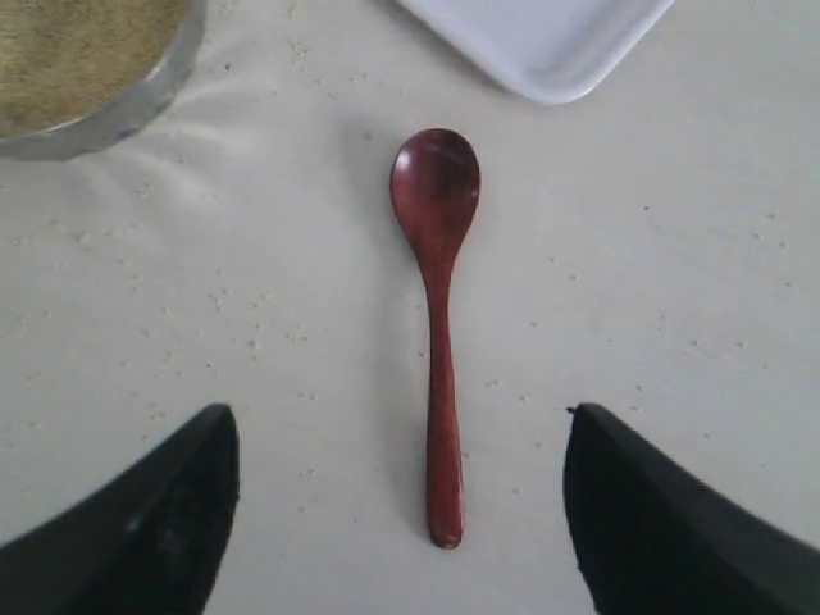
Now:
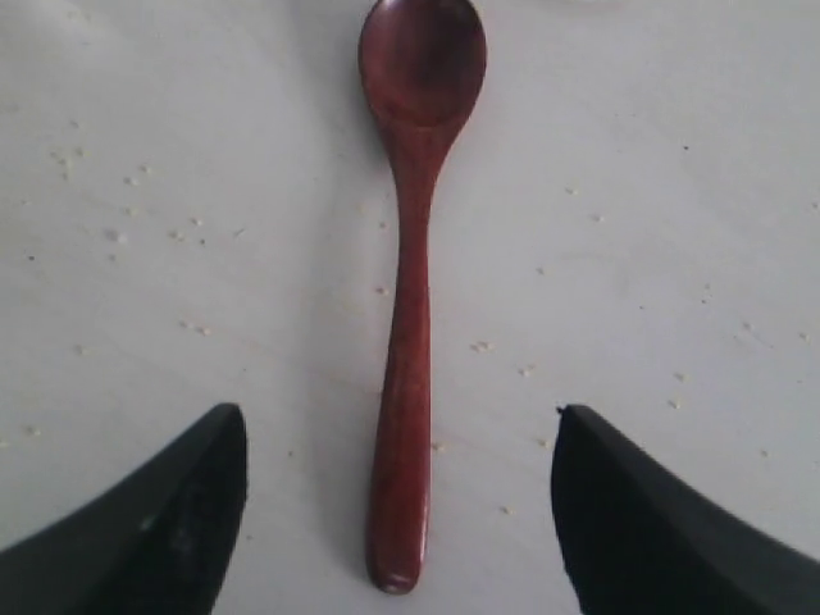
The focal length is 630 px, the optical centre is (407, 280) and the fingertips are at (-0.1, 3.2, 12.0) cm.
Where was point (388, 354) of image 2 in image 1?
[429, 397]
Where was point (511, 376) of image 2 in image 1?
[516, 402]
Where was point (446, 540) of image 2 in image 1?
[480, 513]
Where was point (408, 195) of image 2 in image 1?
[432, 285]
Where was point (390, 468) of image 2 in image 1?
[436, 471]
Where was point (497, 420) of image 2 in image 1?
[507, 433]
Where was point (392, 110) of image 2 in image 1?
[416, 229]
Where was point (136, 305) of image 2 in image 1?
[271, 386]
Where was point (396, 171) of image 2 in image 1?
[423, 269]
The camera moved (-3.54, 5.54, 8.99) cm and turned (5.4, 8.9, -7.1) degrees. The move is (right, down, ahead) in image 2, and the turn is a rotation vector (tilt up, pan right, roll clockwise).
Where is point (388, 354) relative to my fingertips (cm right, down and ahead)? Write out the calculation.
Same point in image 1: (429, 397)
Lens distortion: small
Corrected for the turn = (429, 397) rotated by (-5.4, -8.9, 7.1) degrees = (311, 457)
Disparity in y = 457 - 354 = 103 px
Pixels from centre = 457 - 280 = 177 px
Depth = (focal length * move down - pixels from centre * move ahead) / disparity = (630 * 5.54 - 177 * 8.99) / 103 = (3490.2 - 1591.23) / 103 = 1898.97 / 103 = 18.4 cm
Right of the camera = (x - centre x) * depth / focal length = (388 - 407) * 18.4 / 630 = -0.6 cm
Down from the camera = (y - centre y) * depth / focal length = (354 - 280) * 18.4 / 630 = 2.2 cm
From the fingertips = (right, down, depth) - fingertips = (-0.6, 2.2, 18.4) - (-0.1, 3.2, 12.0) = (-0.5, -1.0, 6.4) cm
Would the fingertips close on that exact spot? no
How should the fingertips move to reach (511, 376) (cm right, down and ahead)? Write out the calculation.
Same point in image 1: (516, 402)
Lens distortion: small
Corrected for the turn = (516, 402) rotated by (-5.4, -8.9, 7.1) degrees = (399, 470)
Disparity in x = 399 - 511 = -112 px
Pixels from centre = 399 - 407 = -8 px
Depth = (focal length * move right - pixels from centre * move ahead) / disparity = (630 * (-3.54) - (-8) * 8.99) / (-112) = (-2230.2 - (-71.92)) / (-112) = -2158.28 / (-112) = 19.3 cm
Right of the camera = (x - centre x) * depth / focal length = (511 - 407) * 19.3 / 630 = 3.2 cm
Down from the camera = (y - centre y) * depth / focal length = (376 - 280) * 19.3 / 630 = 2.9 cm
From the fingertips = (right, down, depth) - fingertips = (3.2, 2.9, 19.3) - (-0.1, 3.2, 12.0) = (3.3, -0.3, 7.3) cm
Would the fingertips close on that exact spot? no
